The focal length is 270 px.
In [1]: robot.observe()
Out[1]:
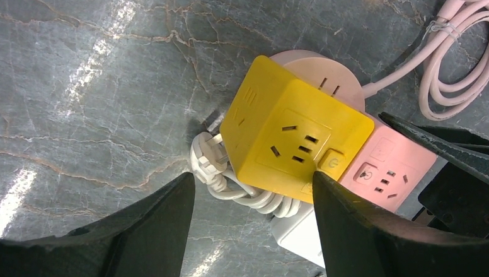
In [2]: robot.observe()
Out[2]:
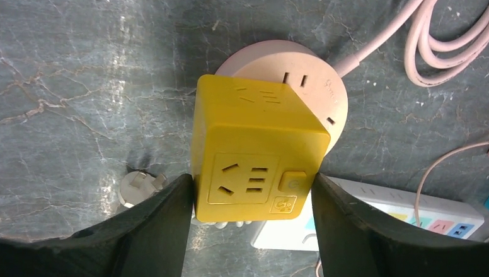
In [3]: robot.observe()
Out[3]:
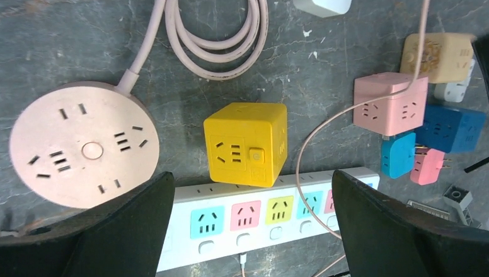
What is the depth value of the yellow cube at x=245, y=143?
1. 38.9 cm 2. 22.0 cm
2.
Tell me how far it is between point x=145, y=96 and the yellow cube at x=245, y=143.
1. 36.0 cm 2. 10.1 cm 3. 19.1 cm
2.
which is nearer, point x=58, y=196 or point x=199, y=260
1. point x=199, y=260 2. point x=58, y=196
2.
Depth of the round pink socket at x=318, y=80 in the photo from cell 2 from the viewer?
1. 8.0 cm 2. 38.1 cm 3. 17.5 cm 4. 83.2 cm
3.
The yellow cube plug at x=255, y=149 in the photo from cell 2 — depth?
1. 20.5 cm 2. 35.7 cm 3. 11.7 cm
3.
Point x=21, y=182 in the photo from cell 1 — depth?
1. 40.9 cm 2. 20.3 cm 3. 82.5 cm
2.
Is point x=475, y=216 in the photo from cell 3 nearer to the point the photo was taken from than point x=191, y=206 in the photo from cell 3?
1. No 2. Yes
1.
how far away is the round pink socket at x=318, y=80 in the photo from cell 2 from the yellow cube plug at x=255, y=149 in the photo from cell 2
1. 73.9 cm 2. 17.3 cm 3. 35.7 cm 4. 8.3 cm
4.
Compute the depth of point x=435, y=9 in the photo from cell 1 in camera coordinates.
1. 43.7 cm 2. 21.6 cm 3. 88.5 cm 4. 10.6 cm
2.
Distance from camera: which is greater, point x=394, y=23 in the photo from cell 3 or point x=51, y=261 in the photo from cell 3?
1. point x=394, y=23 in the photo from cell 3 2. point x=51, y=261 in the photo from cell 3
1.
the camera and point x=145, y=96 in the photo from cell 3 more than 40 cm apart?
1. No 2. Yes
1.
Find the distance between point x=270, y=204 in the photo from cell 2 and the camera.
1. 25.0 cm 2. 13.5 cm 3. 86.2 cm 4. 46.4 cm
2.
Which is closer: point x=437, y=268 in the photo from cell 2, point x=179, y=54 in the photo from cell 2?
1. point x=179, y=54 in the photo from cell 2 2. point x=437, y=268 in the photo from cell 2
2.
